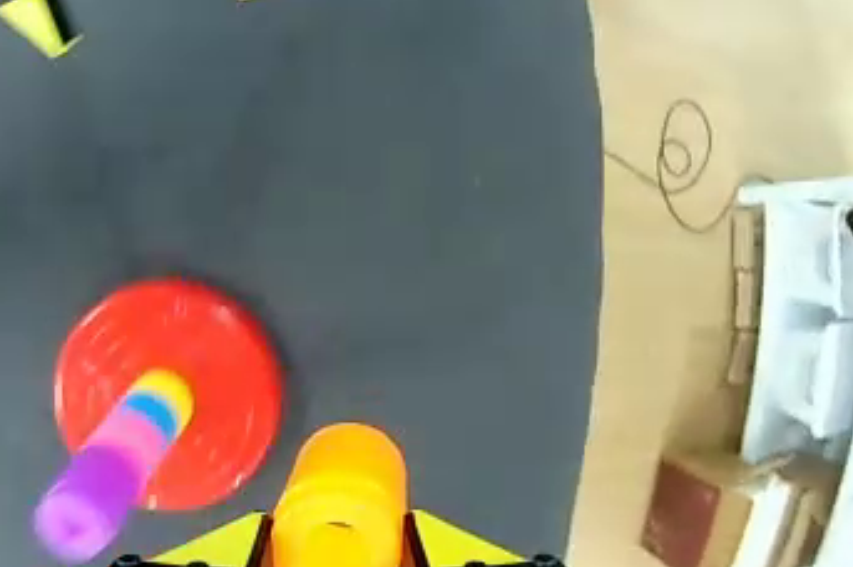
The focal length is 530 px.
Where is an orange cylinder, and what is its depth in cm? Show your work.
Pixel: (344, 501)
Opposite edges: (277, 507), (401, 522)
Span in the image = √((401 − 277)² + (522 − 507)²) = 125 px
True span ≈ 2.7 cm
Distance = focal length × true span ÷ span in the image = 530 × 2.7 ÷ 125 = 11.4 cm
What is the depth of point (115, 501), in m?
0.193
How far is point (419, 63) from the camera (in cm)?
36.3
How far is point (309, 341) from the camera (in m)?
0.384
